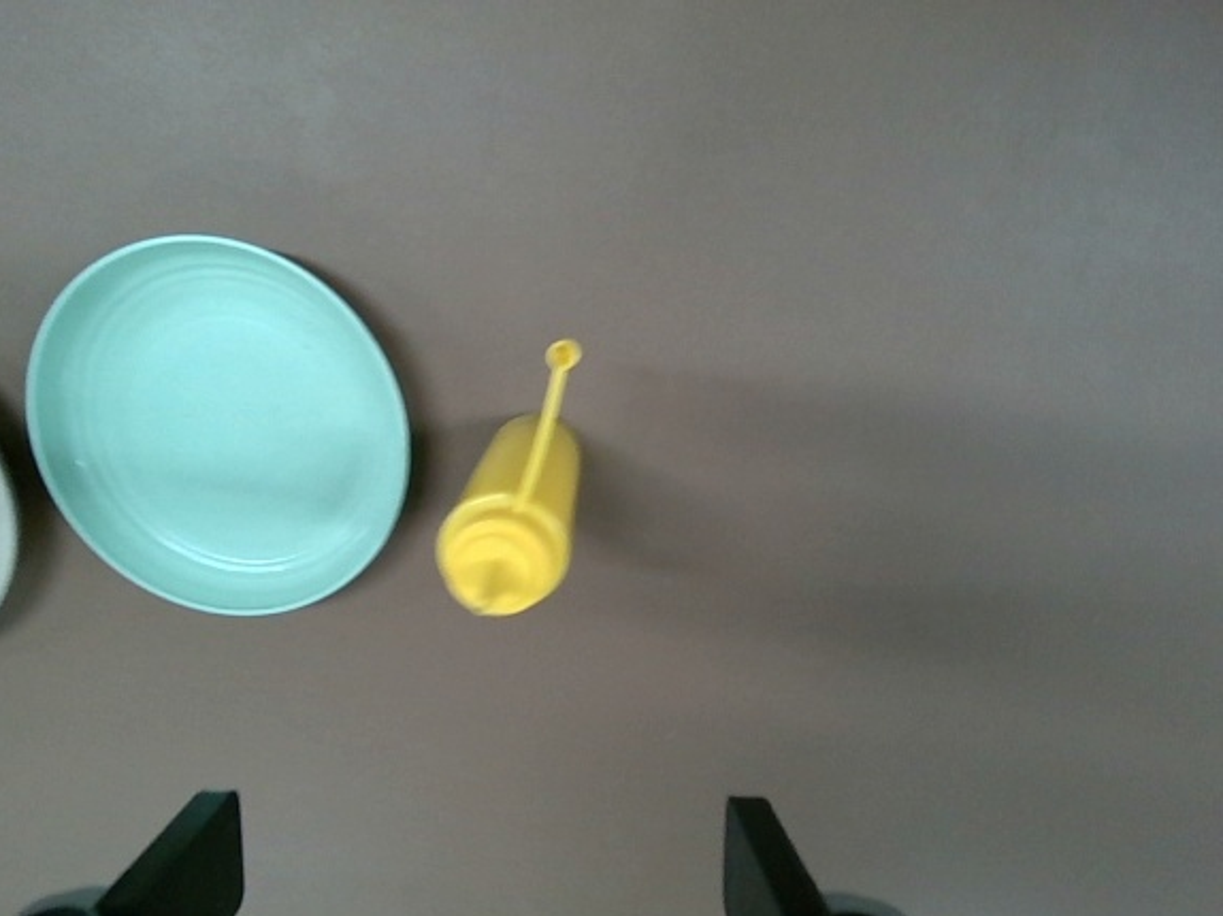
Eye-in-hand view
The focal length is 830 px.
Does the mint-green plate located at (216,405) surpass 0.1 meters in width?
yes
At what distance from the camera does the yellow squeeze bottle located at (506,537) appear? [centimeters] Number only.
29.3
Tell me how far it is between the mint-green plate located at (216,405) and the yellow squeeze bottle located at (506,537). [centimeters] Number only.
22.5
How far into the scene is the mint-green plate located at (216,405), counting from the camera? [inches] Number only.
17.2
